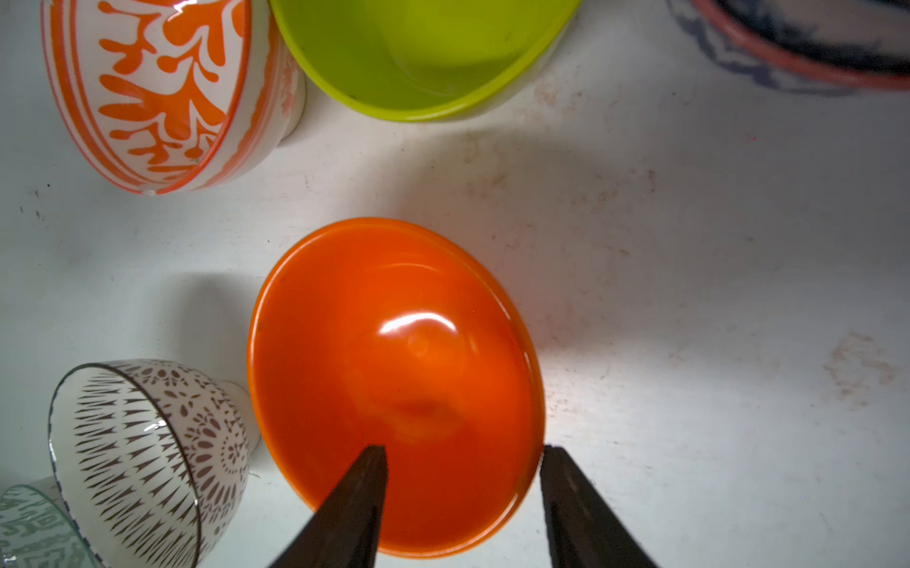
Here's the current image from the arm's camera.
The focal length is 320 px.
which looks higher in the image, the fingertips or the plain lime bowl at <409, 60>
the plain lime bowl at <409, 60>

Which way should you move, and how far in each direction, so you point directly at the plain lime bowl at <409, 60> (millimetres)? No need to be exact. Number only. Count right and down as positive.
[-22, -106]

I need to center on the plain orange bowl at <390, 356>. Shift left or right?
left

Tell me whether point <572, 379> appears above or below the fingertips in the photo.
above

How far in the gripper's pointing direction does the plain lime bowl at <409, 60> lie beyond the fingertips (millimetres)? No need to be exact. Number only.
99

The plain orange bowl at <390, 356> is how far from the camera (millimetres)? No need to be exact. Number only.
150

